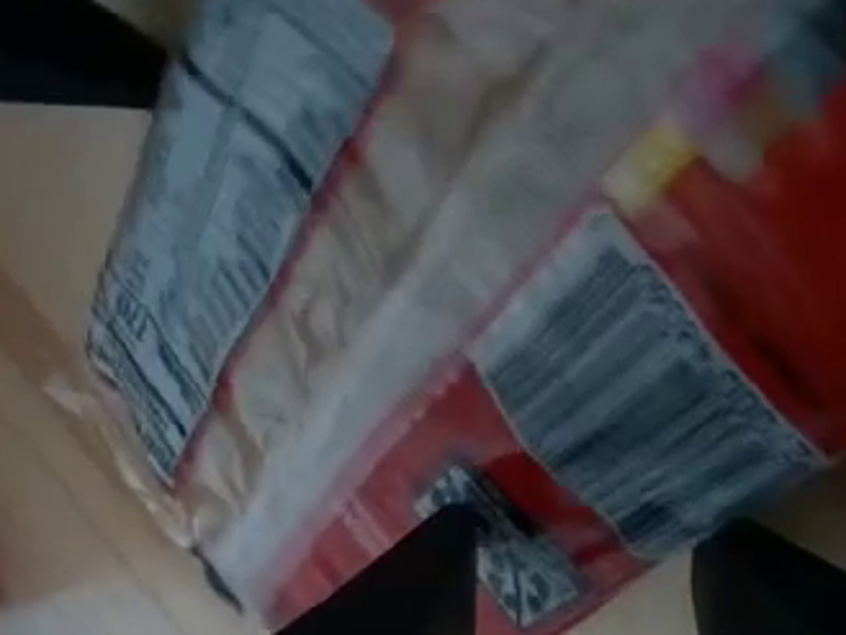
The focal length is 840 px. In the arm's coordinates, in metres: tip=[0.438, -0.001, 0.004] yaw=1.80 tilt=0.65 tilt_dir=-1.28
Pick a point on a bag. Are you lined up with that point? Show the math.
Bag: pixel (726, 266)
Where the gripper would land if lowered vertically: (609, 539)
Error right in the picture ≈ 0.013 m
Error up in the picture ≈ 0.040 m
Picture right, in the arm's axes = (cos(yaw), sin(yaw)) = (cos(1.80), sin(1.80)) = (-0.227, 0.974)
Picture up, in the arm's axes = (-sin(yaw), cos(yaw)) = (-0.974, -0.227)
Move = error right × picture right + error up × picture up = 0.013 × (-0.227, 0.974) + 0.040 × (-0.974, -0.227) = (-0.042, 0.004) m
New position = tip + move = (0.438, -0.001) + (-0.042, 0.004) = (0.396, 0.003) m
Length of the move = √((-0.042)² + 0.004²) = 0.042 m
Lined up (within 0.02 m)? 0.042 ≥ 0.02, so no
